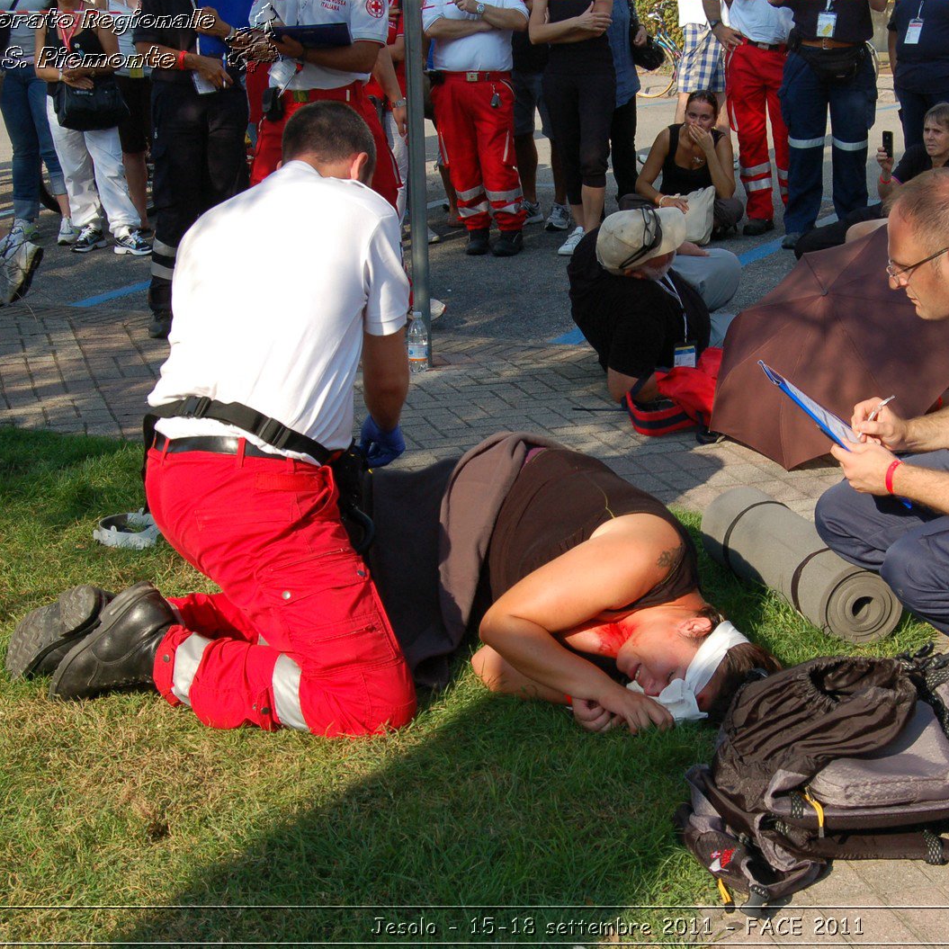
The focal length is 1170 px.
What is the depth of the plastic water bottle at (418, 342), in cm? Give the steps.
Edges: (415, 311), (421, 371)
Actual span ≈ 33.2 cm
Span in pixels = √((421 - 415)² + (371 - 311)²) = 60 px
Distance = focal length · actual span / span in pixels = 1170 · 33.2 / 60 = 647.4 cm
